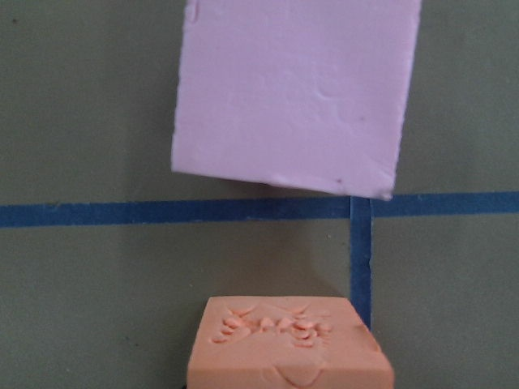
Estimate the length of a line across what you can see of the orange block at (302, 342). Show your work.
Physical size ≈ 5.9 cm
Opposite edges: (195, 342), (375, 342)
Size in the image = 375 − 195 = 180 px
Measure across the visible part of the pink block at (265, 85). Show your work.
Physical size ≈ 6.1 cm
Opposite edges: (180, 77), (405, 100)
Size in the image = √((405 − 180)² + (100 − 77)²) = 226 px
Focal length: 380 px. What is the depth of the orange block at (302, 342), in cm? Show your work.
Depth = focal length × physical size ÷ size in the image = 380 × 5.9 ÷ 180 = 12.5 cm
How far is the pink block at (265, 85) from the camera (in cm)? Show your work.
Depth = focal length × physical size ÷ size in the image = 380 × 6.1 ÷ 226 = 10.3 cm
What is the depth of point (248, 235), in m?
0.165
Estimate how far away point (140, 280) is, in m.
0.165
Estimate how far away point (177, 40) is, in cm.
15.5
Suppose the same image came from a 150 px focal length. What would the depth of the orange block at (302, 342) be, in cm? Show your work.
Depth = focal length × physical size ÷ size in the image = 150 × 5.9 ÷ 180 = 4.9 cm
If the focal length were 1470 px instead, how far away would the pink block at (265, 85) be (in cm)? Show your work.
Depth = focal length × physical size ÷ size in the image = 1470 × 6.1 ÷ 226 = 39.7 cm
